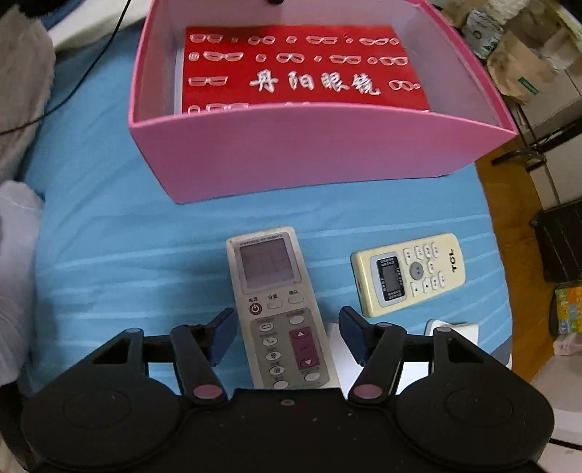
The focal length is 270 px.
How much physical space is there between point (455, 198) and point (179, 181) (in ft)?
0.992

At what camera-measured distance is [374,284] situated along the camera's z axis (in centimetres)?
22.8

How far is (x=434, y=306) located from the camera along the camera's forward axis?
0.821ft

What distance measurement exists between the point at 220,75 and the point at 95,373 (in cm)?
26.7

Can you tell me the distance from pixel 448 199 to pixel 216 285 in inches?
10.75

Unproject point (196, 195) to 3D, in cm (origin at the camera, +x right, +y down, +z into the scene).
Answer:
(-7.4, -4.8, 21.2)

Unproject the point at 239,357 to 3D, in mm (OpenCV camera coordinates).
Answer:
(-38, 84, 207)

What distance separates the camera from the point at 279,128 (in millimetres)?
144

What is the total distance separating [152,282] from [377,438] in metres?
0.209

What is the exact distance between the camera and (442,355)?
0.070 m

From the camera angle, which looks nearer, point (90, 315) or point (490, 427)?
point (490, 427)

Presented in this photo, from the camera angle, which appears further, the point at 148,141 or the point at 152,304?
the point at 152,304

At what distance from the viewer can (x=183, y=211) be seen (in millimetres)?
226

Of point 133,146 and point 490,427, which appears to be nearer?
point 490,427

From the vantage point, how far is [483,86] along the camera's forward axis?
0.180 metres

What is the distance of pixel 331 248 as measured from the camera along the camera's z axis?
241 mm

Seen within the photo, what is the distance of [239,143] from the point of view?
15.1cm

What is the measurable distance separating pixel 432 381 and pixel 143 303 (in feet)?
0.698

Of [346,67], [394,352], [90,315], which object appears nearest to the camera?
[394,352]

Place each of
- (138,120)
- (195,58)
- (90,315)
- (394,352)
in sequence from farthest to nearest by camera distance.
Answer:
1. (195,58)
2. (90,315)
3. (138,120)
4. (394,352)

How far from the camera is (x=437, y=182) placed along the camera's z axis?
0.278m

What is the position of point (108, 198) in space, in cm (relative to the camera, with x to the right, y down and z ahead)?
(-16.7, -5.3, 21.2)

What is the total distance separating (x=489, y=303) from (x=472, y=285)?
1.78 inches
